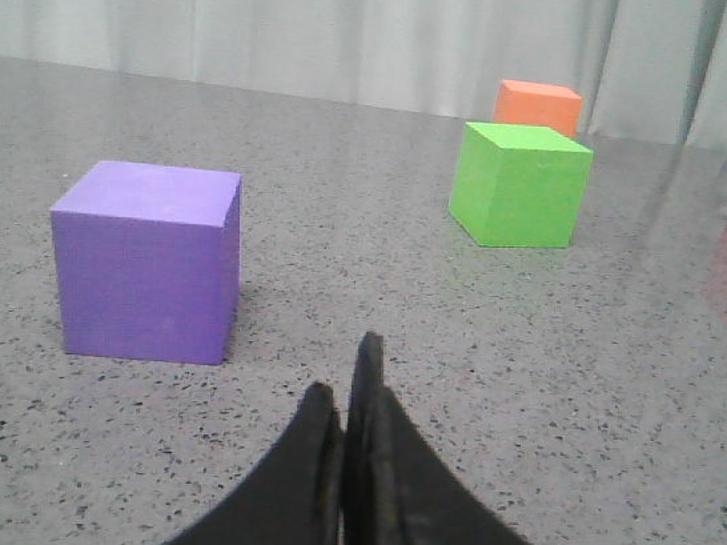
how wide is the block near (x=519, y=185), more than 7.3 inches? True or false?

false

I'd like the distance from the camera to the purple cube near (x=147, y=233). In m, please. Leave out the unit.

0.233

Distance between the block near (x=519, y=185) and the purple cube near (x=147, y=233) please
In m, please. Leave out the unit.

0.234

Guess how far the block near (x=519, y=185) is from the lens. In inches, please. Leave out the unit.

15.3

